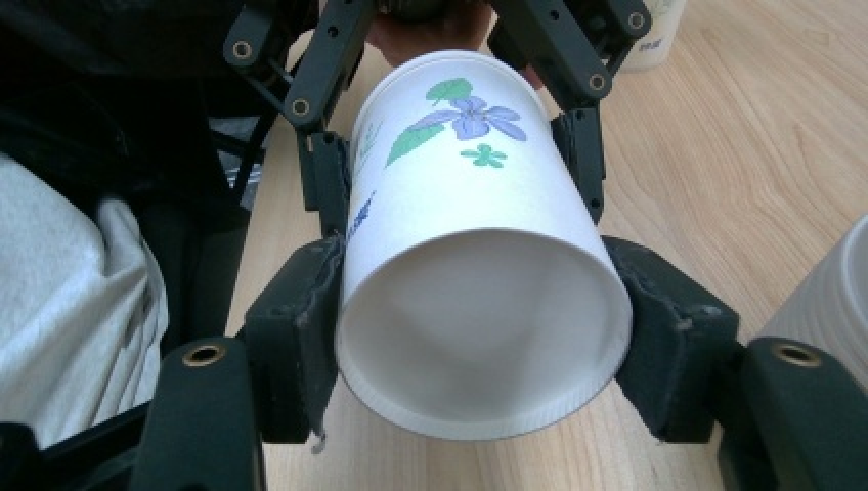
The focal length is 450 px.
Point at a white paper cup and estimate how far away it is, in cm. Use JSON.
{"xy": [480, 342], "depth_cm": 7.6}
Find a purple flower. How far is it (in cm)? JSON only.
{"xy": [473, 117], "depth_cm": 8.8}
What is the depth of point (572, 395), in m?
0.081
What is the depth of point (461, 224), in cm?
6.7
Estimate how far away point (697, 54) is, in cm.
31.7
